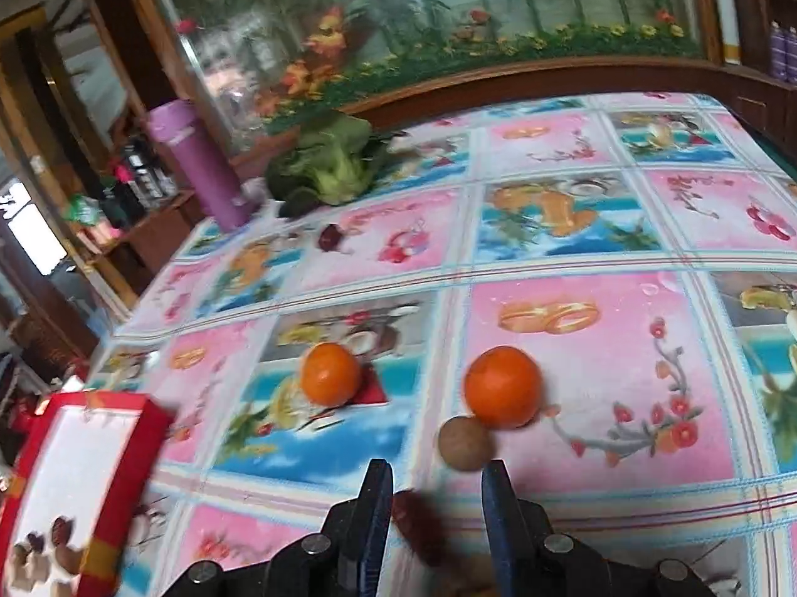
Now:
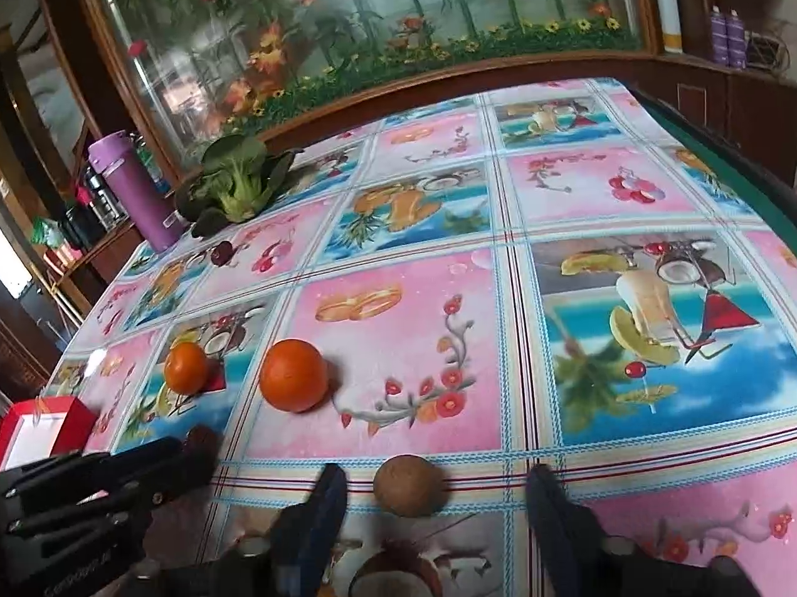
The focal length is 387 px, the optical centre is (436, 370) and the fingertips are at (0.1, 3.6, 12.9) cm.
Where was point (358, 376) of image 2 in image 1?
[575, 398]
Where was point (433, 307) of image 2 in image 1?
[638, 329]
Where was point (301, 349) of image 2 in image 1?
[520, 361]
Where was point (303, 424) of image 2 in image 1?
[523, 452]
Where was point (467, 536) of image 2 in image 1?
[721, 560]
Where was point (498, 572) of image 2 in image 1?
[746, 591]
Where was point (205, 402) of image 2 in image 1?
[358, 417]
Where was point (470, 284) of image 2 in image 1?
[667, 308]
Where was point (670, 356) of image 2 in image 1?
out of view
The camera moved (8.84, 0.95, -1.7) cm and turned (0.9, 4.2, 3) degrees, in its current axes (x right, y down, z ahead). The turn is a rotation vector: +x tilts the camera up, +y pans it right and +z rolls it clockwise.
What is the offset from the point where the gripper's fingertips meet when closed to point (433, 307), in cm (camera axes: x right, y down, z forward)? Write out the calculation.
Same point in image 1: (638, 329)
Lens distortion: too large to triangulate
Depth by eye ≈ 19.8 cm
Right of the camera = (x − centre x) × depth / focal length = (433 − 436) × 19.8 / 387 = -0.2 cm
Down from the camera = (y − centre y) × depth / focal length = (307 − 370) × 19.8 / 387 = -3.2 cm
From the fingertips = (right, down, depth) − fingertips = (-0.2, -3.2, 19.8) − (0.1, 3.6, 12.9) = (-0.3, -6.8, 6.9) cm
If I closed now, would that point be between the fingertips? no
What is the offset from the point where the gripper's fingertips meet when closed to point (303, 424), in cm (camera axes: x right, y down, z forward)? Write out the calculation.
Same point in image 1: (523, 452)
Lens distortion: small
Corrected for the turn = (523, 452) rotated by (-0.9, -4.2, -3) degrees = (498, 453)
Shift in x = 498 − 303 = 195 px
Pixels from centre = 498 − 436 = 62 px
Depth = (focal length × move right − pixels from centre × move ahead) / shift = (387 × 8.84 − 62 × (-1.7)) / 195 = (3421.08 − (-105.4)) / 195 = 3526.48 / 195 = 18.1 cm
Right of the camera ≈ -6.5 cm
Down from the camera ≈ 2.7 cm
From the fingertips = (right, down, depth) − fingertips = (-6.5, 2.7, 18.1) − (0.1, 3.6, 12.9) = (-6.6, -0.9, 5.2) cm
If I closed now, would that point be between the fingertips? no
